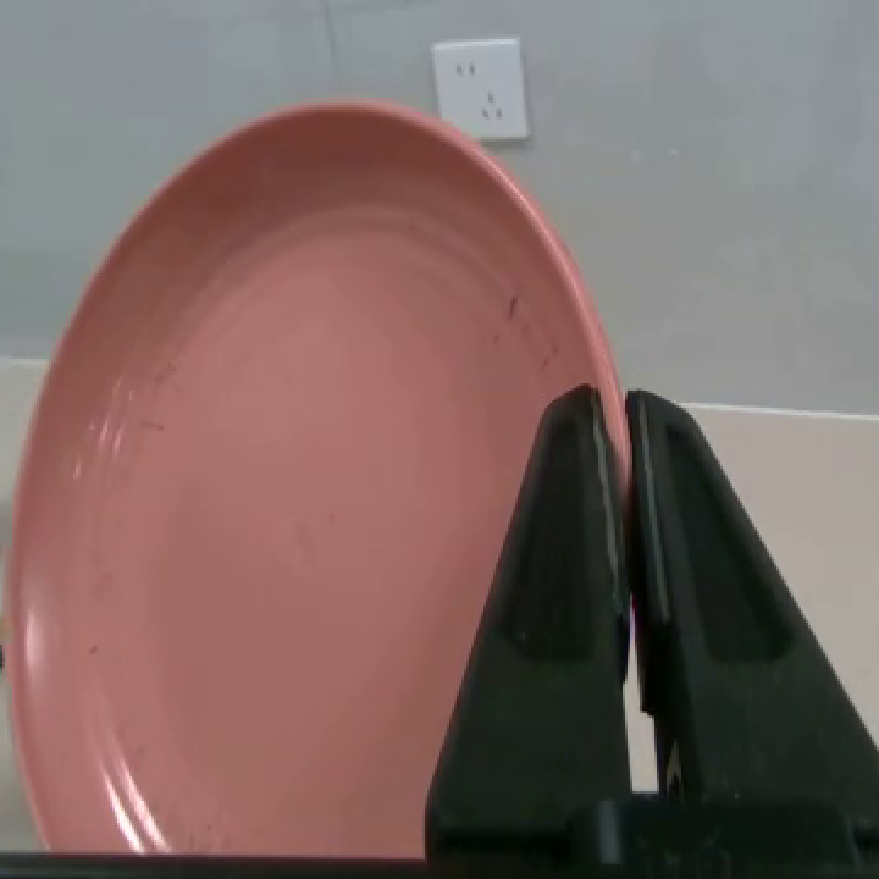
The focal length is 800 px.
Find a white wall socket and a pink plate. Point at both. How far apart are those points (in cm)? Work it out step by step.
White wall socket: pixel (479, 84), depth ≈ 71.9 cm
Pink plate: pixel (328, 340), depth ≈ 17.2 cm
Difference in the image plane ≈ 30.2 cm
Depth difference = 71.9 - 17.2 = 54.7 cm
Total distance = √(difference in the image plane² + depth difference²) = √(30.2² + 54.7²) = 62.5 cm
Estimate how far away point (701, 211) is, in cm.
71.8
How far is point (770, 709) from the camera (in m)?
0.07
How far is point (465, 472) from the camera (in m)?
0.15
